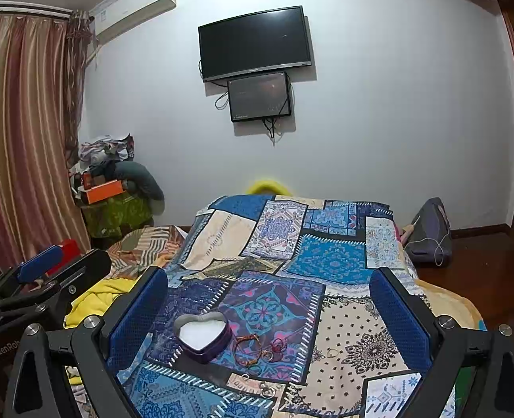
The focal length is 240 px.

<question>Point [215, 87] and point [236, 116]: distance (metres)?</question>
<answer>Approx. 0.29 meters.</answer>
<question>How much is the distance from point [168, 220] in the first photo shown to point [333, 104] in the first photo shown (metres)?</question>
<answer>Approx. 1.57 meters.</answer>
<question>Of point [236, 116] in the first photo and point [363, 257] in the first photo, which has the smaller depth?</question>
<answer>Point [363, 257] in the first photo.</answer>
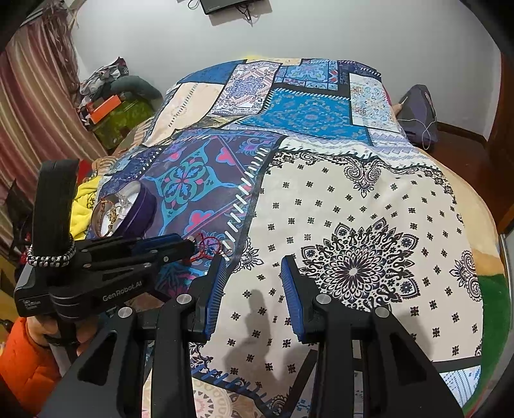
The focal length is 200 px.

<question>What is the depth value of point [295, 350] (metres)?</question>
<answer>Approx. 0.10 meters.</answer>
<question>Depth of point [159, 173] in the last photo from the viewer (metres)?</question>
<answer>Approx. 0.27 meters.</answer>
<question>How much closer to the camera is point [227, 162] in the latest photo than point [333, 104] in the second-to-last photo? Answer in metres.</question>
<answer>1.16 meters.</answer>
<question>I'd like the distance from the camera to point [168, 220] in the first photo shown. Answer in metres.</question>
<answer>Approx. 2.00 meters.</answer>
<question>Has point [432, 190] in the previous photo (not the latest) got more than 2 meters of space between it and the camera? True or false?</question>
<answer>False.</answer>
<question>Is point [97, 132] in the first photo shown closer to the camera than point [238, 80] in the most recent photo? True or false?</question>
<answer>False.</answer>
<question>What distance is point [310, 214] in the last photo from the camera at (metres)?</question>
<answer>Approx. 0.18 meters.</answer>
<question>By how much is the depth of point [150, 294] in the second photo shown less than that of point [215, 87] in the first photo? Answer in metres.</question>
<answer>1.36 meters.</answer>
